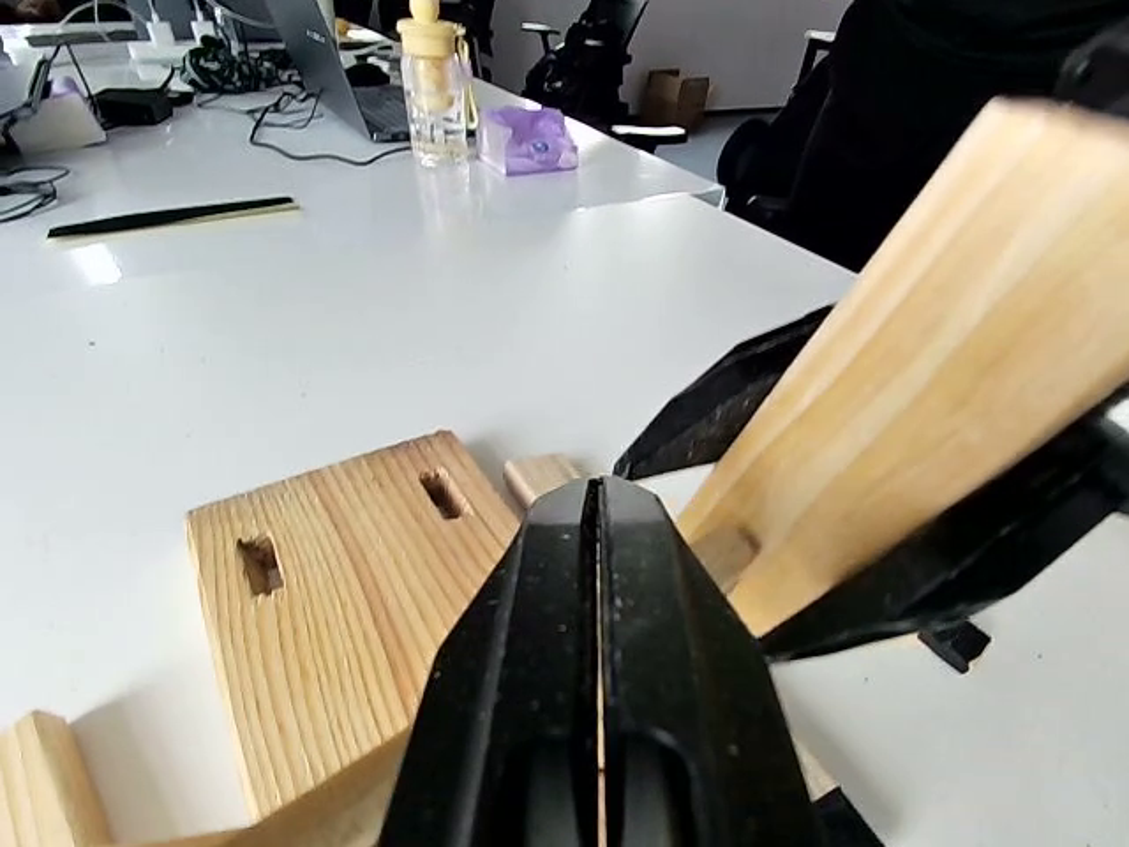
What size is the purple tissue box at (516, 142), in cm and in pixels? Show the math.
True span ≈ 12.9 cm
Opposite edges: (478, 142), (572, 142)
Span in pixels = 572 - 478 = 94 px
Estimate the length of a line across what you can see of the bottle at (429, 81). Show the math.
True span ≈ 8.2 cm
Opposite edges: (404, 84), (469, 78)
Span in pixels = sqrt((469 - 404)^2 + (84 - 78)^2) = 65 px
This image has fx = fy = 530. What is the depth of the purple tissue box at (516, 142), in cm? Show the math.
Depth = focal length * true span / span in pixels = 530 * 12.9 / 94 = 72.7 cm
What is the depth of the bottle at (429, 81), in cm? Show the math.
Depth = focal length * true span / span in pixels = 530 * 8.2 / 65 = 66.9 cm
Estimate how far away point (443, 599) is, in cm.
23.6
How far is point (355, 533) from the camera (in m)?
0.25
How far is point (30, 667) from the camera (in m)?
0.22
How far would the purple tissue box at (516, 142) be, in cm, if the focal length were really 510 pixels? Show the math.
Depth = focal length * true span / span in pixels = 510 * 12.9 / 94 = 70.0 cm
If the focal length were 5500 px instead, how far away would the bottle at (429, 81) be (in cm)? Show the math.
Depth = focal length * true span / span in pixels = 5500 * 8.2 / 65 = 693.8 cm
